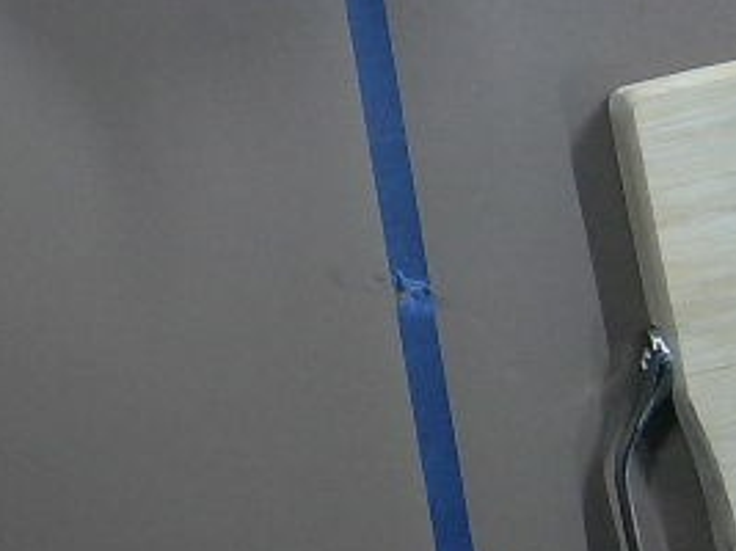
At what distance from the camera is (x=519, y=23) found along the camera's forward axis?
0.331 metres

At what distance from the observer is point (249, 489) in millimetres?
340

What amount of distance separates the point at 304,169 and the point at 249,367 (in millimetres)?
54

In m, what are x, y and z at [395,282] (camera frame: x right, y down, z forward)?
(0.007, 0.002, 0.337)

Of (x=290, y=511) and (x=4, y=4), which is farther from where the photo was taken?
(x=290, y=511)

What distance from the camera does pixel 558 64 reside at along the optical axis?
333 millimetres

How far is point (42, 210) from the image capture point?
32.4cm

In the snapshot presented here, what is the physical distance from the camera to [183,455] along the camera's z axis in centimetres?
33.7

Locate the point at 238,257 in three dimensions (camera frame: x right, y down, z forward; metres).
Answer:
(-0.033, -0.005, 0.331)

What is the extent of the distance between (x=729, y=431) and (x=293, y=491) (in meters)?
0.110

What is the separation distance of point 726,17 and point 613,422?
108 mm

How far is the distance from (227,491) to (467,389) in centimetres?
6.8

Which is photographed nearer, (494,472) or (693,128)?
(693,128)

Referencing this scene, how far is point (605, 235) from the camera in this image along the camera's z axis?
1.118 ft

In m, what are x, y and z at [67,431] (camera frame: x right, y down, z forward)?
(-0.079, 0.041, 0.333)

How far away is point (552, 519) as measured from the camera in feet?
1.148

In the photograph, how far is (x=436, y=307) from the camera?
0.339m

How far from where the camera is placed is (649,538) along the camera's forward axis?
0.353 metres

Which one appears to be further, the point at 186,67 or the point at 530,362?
the point at 530,362

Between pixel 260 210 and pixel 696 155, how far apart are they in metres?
0.108

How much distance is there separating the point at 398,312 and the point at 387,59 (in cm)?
6.6
